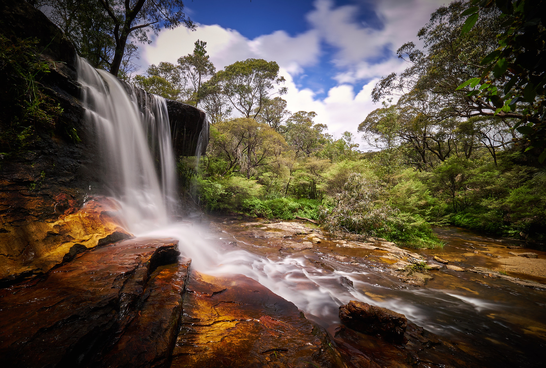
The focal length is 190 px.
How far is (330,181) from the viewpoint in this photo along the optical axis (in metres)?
13.6

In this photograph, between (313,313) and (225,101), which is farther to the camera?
(225,101)

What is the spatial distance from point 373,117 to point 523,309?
1969 cm

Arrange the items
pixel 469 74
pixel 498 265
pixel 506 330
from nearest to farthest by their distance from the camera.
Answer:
1. pixel 506 330
2. pixel 498 265
3. pixel 469 74

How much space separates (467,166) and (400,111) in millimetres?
6811

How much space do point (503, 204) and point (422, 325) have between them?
35.1 ft

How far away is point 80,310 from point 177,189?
29.9ft

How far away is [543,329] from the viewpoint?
320 centimetres

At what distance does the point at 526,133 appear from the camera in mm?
1347

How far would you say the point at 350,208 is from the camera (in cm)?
879

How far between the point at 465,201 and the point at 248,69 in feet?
71.7

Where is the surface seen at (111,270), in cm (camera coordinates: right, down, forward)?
(-204, 110, 240)

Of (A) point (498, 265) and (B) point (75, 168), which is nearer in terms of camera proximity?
(B) point (75, 168)

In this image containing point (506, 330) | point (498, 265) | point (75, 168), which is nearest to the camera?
point (506, 330)

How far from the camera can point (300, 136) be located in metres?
26.5

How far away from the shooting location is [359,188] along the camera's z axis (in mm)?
9508

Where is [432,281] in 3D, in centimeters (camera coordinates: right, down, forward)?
(401, 245, 477)

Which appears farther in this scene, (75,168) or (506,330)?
(75,168)

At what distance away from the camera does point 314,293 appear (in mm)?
4020

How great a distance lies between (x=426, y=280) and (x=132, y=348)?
6032 mm

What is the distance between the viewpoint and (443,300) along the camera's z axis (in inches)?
158

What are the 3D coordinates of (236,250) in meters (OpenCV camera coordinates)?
(-1.15, 2.13, 6.05)

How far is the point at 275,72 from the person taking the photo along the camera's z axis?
20750 millimetres
